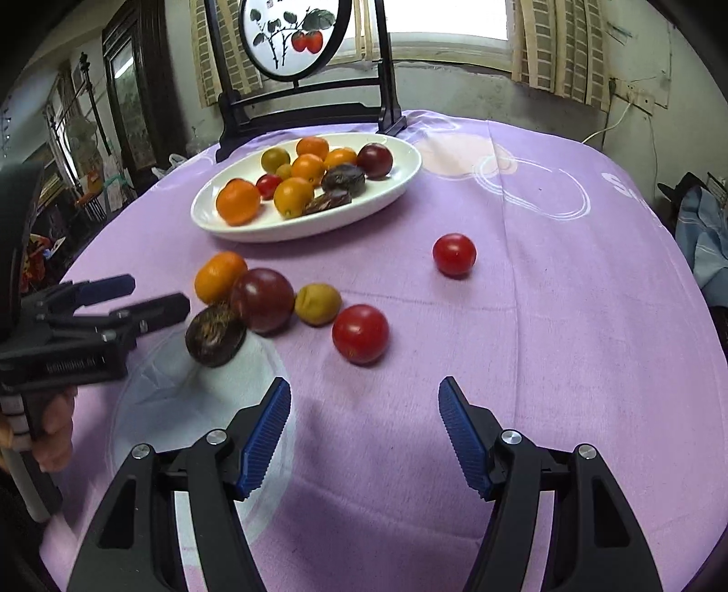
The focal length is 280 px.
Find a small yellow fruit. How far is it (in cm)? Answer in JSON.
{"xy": [317, 303], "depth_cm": 16.2}
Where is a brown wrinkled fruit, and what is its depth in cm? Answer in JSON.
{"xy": [214, 334], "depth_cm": 15.4}
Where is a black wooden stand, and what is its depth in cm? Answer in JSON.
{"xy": [314, 118], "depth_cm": 41.9}
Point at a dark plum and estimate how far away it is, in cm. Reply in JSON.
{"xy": [263, 299], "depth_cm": 15.3}
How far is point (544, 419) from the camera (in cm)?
11.7
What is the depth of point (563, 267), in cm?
17.9
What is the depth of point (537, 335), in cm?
15.0
